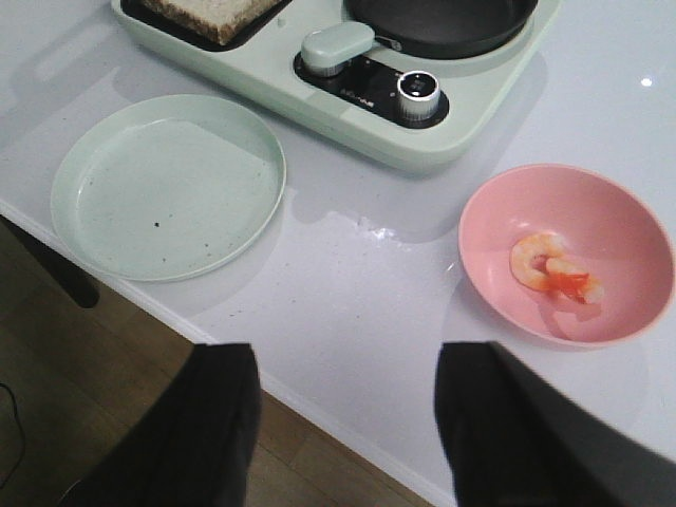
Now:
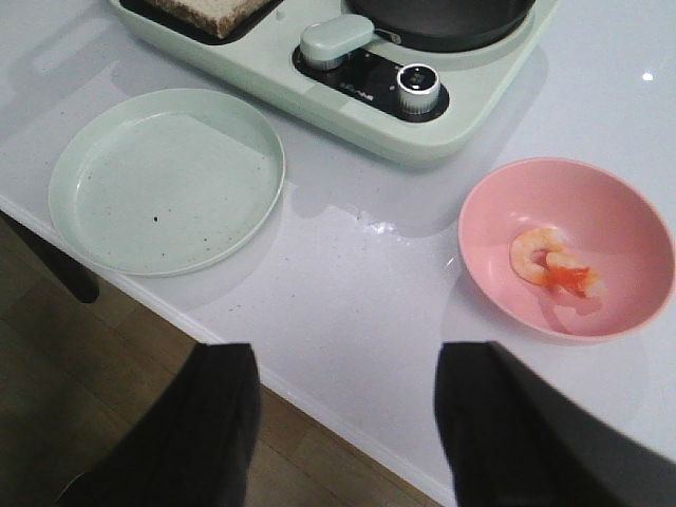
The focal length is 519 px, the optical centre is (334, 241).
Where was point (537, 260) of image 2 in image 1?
[537, 266]
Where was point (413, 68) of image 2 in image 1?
[413, 74]
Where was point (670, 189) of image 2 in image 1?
[669, 195]
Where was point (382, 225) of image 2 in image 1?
[383, 231]
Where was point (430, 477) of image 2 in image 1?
[431, 484]
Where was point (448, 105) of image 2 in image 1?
[448, 111]
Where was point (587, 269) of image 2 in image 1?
[587, 275]
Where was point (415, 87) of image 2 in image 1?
[415, 93]
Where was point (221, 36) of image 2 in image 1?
[222, 43]
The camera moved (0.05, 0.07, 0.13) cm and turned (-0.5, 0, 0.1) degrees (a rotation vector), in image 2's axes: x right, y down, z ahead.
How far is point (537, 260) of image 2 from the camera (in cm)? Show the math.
Match in image 1: (537, 266)
Lens distortion: small
With the camera's turn undone = (537, 266) rotated by (0.5, 0, -0.1) degrees = (537, 261)
Shift in y = 261 - 260 = 1 px, too small to triangulate
Depth ~ 37.4 cm
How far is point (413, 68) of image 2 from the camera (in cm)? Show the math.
Match in image 1: (413, 74)
Lens distortion: small
With the camera's turn undone = (413, 74) rotated by (0.5, 0, -0.1) degrees = (413, 69)
Shift in y = 69 - 68 = 1 px, too small to triangulate
Depth ~ 38.5 cm
